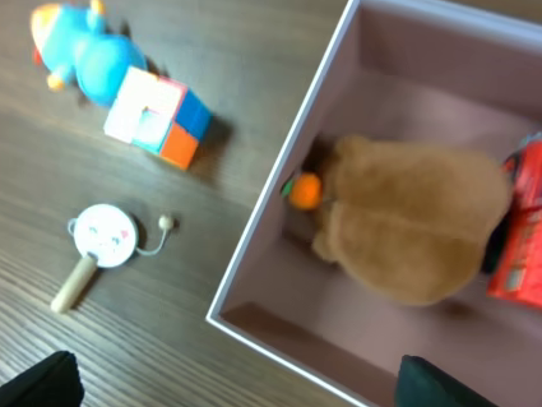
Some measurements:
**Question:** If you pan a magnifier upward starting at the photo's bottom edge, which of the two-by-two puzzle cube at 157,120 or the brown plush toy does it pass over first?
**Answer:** the brown plush toy

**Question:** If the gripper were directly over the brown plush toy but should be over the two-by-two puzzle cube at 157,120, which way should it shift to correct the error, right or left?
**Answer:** left

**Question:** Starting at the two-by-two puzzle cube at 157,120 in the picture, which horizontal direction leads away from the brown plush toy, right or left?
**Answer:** left

